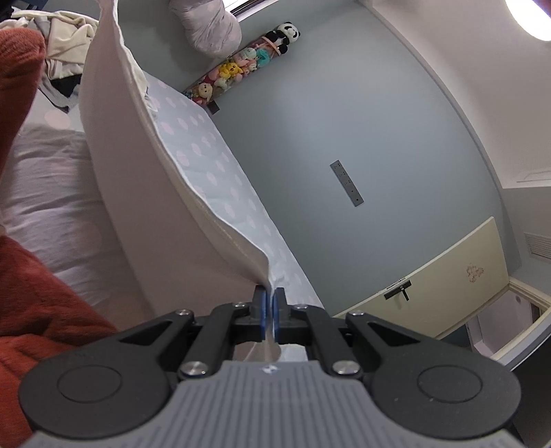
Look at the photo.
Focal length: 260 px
Q1. quick check: the spot at (x=349, y=189) or the spot at (x=480, y=332) closer to cam?
Options: the spot at (x=349, y=189) | the spot at (x=480, y=332)
A1. the spot at (x=349, y=189)

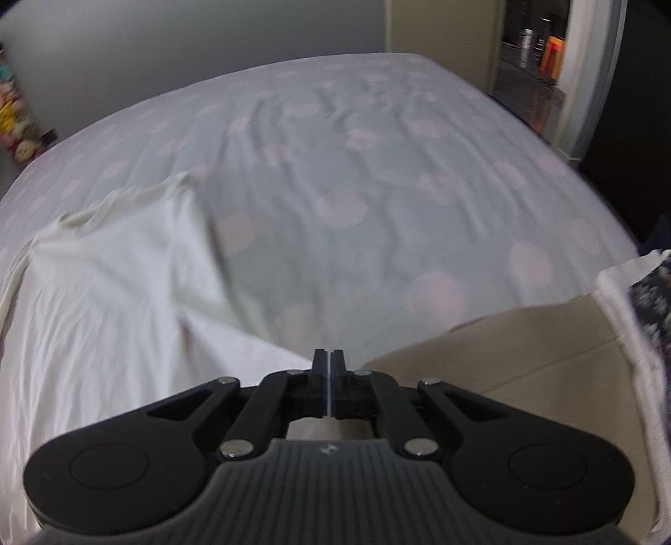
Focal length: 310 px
Q2. quick check: the spot at (x=458, y=323) or the spot at (x=403, y=423) closer to cam?
Options: the spot at (x=458, y=323) | the spot at (x=403, y=423)
A2. the spot at (x=403, y=423)

